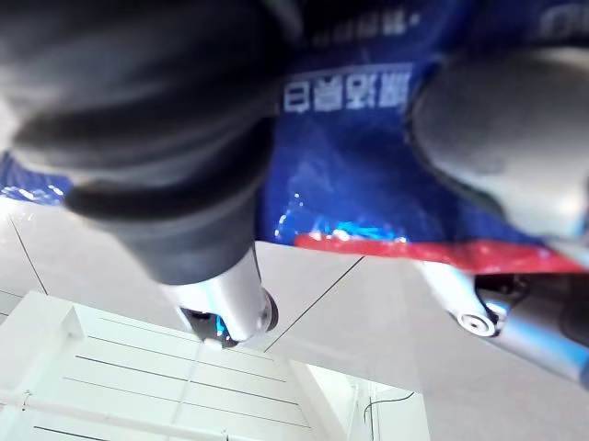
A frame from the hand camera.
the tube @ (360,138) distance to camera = 9.0 centimetres
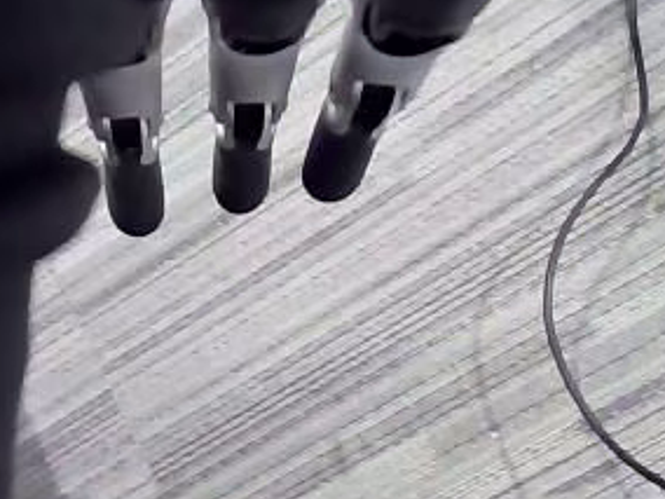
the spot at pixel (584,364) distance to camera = 61.5 centimetres
